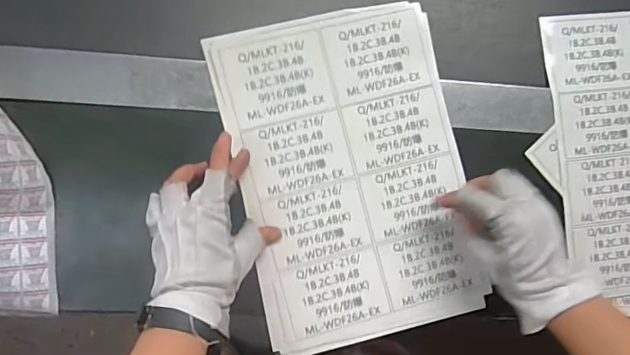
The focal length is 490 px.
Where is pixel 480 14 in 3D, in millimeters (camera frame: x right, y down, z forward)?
(172, -167, 510)

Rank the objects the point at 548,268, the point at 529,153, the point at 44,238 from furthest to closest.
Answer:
1. the point at 529,153
2. the point at 44,238
3. the point at 548,268

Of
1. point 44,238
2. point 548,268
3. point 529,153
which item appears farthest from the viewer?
point 529,153

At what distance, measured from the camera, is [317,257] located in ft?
1.536

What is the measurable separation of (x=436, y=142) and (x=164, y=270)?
28.1 cm

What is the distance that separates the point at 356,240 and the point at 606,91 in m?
0.307

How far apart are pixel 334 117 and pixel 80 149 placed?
0.239m

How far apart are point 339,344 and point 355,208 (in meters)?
0.134

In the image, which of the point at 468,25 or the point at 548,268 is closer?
the point at 548,268

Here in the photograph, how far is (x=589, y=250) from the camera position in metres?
0.494

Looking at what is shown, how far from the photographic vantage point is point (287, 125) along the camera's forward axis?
473 mm

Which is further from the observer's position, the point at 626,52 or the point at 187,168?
the point at 626,52

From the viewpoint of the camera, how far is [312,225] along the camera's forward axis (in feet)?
1.539

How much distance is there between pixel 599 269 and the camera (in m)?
0.493

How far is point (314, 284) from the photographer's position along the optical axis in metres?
0.465

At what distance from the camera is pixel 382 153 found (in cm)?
48.0

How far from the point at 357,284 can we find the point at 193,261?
0.165 metres

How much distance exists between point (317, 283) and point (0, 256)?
0.277 meters

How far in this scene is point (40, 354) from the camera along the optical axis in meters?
1.148

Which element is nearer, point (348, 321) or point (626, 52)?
point (348, 321)

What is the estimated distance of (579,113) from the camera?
504 mm

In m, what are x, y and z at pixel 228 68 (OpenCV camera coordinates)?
(-0.080, -0.101, 0.467)

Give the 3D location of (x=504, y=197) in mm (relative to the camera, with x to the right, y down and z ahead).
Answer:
(161, 18, 406)
